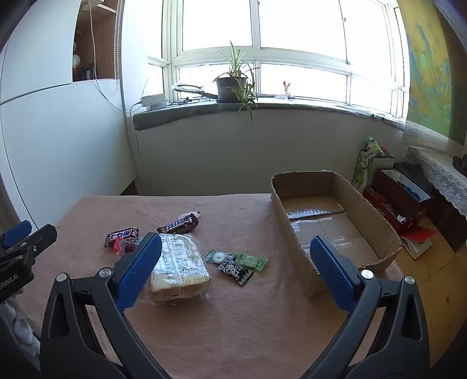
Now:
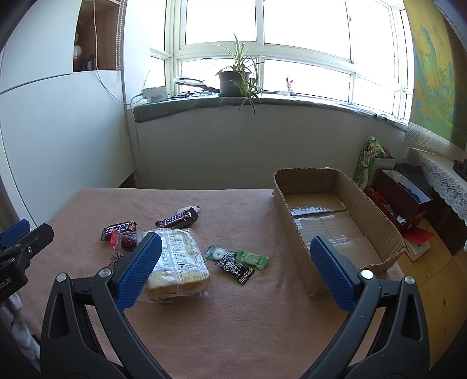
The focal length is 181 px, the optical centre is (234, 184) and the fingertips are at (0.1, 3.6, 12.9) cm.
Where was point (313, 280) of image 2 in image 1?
[311, 281]
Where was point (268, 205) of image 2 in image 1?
[267, 209]
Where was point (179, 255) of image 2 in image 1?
[180, 259]
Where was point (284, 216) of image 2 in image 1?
[281, 220]
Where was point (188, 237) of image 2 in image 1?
[188, 241]
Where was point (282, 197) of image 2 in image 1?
[279, 201]
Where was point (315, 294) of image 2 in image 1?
[312, 294]
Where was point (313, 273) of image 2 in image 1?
[311, 274]
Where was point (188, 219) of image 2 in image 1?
[189, 225]
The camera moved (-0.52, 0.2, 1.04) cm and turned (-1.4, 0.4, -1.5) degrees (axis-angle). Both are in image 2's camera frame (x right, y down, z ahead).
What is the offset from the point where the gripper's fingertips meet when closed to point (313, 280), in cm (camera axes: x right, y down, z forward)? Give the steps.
Same point in image 1: (311, 281)
Lens distortion: too large to triangulate
Depth by eye: about 17.6 cm
Right of the camera: about 9.3 cm
Down from the camera: about 11.4 cm
Offset = (right, down, depth) - fingertips = (9.3, 11.4, 17.6) - (0.1, 3.6, 12.9) = (9.2, 7.8, 4.7) cm
Between the fingers? no
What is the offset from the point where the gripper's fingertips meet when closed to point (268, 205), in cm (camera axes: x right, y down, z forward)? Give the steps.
Same point in image 1: (267, 209)
Lens distortion: small
Without the rotation = (267, 209) rotated by (1.4, -0.4, 1.5) degrees = (265, 205)
Parallax in x = 265 - 268 = -3 px, too small to triangulate
Depth by eye: about 37.0 cm
Right of the camera: about 7.2 cm
Down from the camera: about 4.4 cm
Offset = (right, down, depth) - fingertips = (7.2, 4.4, 37.0) - (0.1, 3.6, 12.9) = (7.1, 0.8, 24.1) cm
Between the fingers? no
